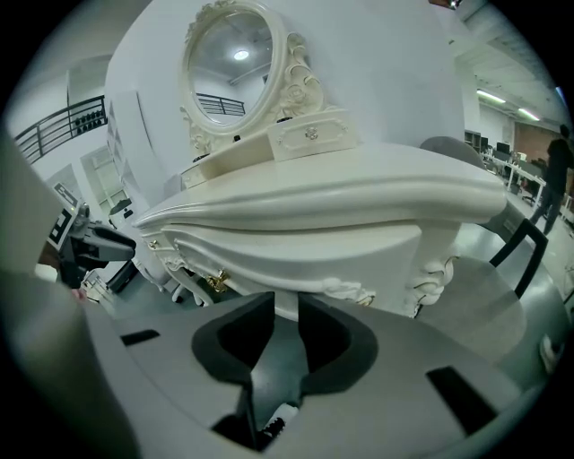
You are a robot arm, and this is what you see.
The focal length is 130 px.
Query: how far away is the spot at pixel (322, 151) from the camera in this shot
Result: Approximately 23.3 cm.
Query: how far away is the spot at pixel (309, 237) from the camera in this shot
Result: Approximately 10.2 cm.
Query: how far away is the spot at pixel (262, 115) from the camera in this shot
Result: Approximately 38.9 cm.
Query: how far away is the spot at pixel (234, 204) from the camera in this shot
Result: Approximately 10.2 cm.
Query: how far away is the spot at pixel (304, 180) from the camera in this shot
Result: Approximately 9.0 cm.
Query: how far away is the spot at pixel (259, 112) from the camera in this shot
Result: Approximately 38.3 cm.
